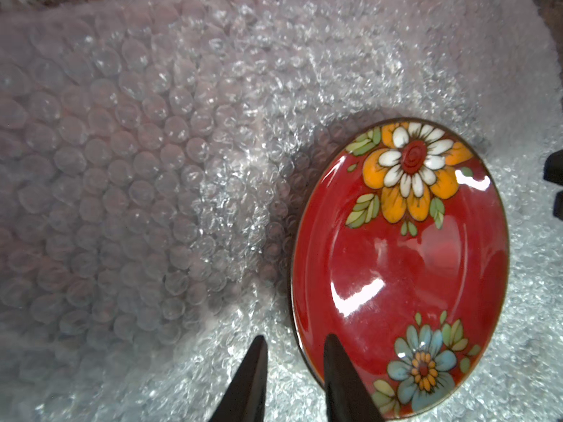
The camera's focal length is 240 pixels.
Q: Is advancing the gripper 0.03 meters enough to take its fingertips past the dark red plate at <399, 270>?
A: no
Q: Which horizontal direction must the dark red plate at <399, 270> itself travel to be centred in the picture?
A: left
